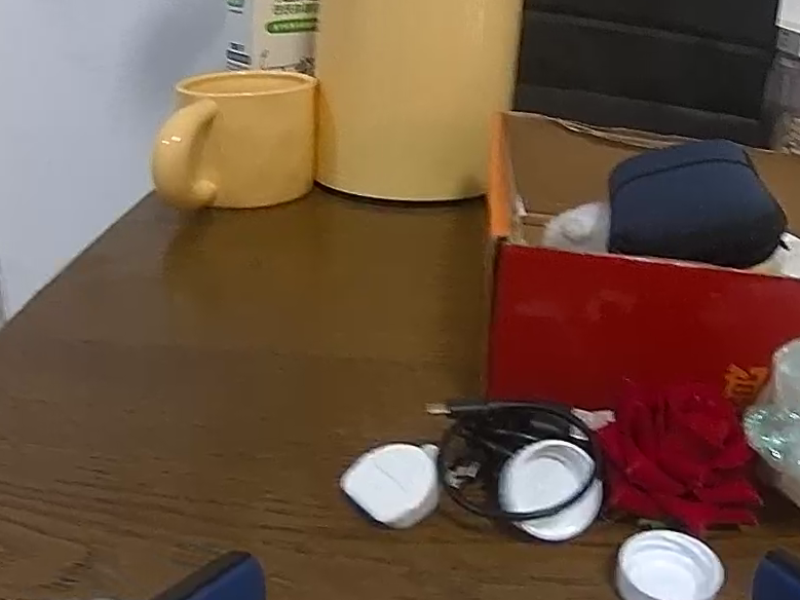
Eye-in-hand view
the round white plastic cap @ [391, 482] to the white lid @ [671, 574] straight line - 8.9cm
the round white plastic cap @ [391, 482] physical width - 3.1cm
